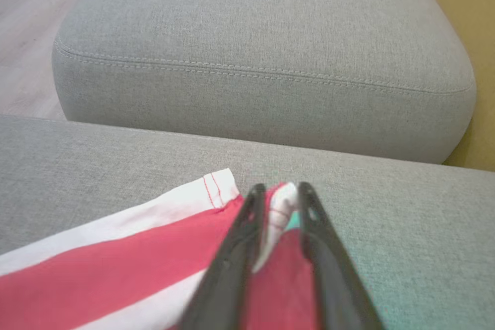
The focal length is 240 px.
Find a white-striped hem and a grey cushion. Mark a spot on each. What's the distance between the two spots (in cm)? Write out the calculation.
White-striped hem: at (220, 188), depth ≈ 13.7 cm
Grey cushion: at (259, 72), depth ≈ 27.0 cm
Difference across the image ≈ 12.0 cm
Depth difference = 27.0 − 13.7 = 13.3 cm
Straight-line distance = √(difference across the image² + depth difference²) = √(12.0² + 13.3²) = 17.9 cm
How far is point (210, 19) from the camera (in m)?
0.268
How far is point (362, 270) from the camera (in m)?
0.124
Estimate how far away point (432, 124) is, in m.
0.309
